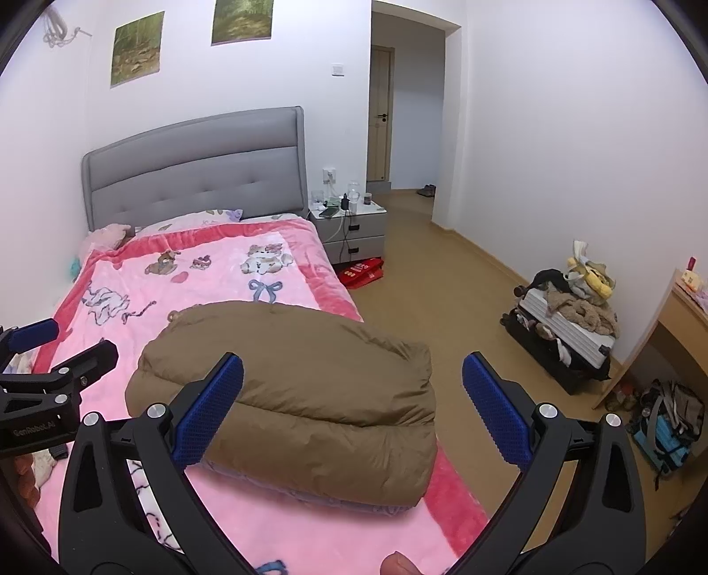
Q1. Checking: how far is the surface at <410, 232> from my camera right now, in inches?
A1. About 98.3in

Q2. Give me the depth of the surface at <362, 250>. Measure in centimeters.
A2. About 174.1cm

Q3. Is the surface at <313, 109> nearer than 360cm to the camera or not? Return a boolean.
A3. True

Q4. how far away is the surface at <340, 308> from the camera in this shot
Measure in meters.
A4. About 0.827m

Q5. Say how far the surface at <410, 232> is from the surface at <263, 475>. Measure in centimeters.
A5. About 243.5cm

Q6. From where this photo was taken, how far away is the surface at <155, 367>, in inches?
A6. About 12.5in

